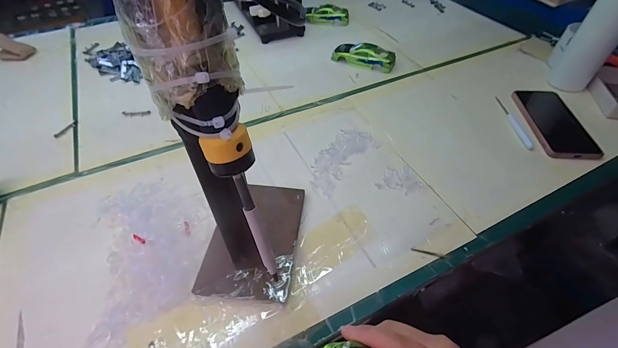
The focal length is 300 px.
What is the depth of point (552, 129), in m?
0.506
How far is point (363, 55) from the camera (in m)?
0.614
